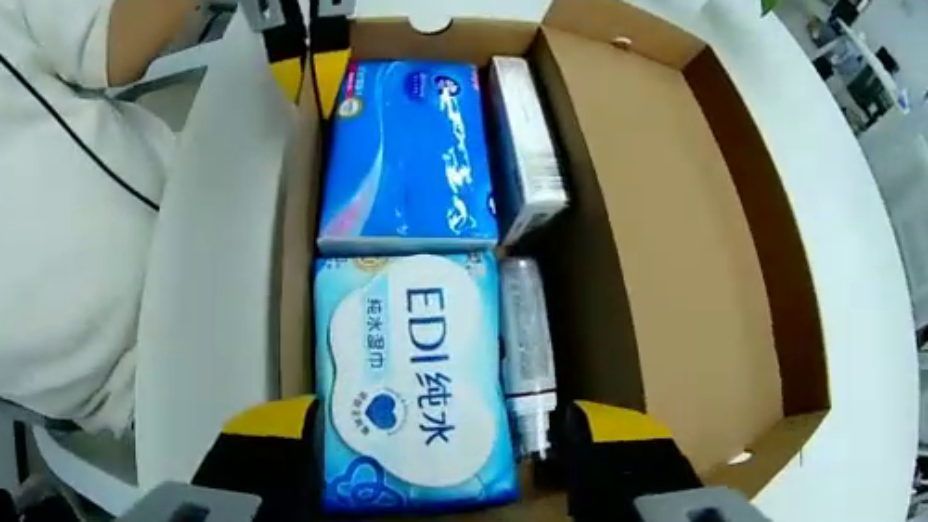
Q1. the blue tissue pack at [407, 188], width
[cm] Reply in plain English.
A1. The blue tissue pack at [407, 188]: about 9.1cm.

Q2. What's the z-distance of the blue tissue pack at [407, 188] from the camera? [cm] Reply in plain English.
A2. I'd estimate 20.9cm.

